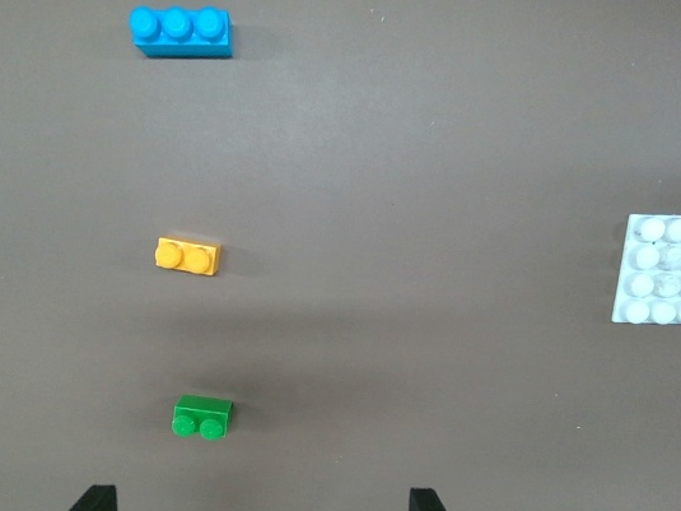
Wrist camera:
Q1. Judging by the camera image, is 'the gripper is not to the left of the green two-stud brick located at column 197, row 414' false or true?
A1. True.

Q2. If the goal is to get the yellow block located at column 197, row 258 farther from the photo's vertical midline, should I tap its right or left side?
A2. Right.

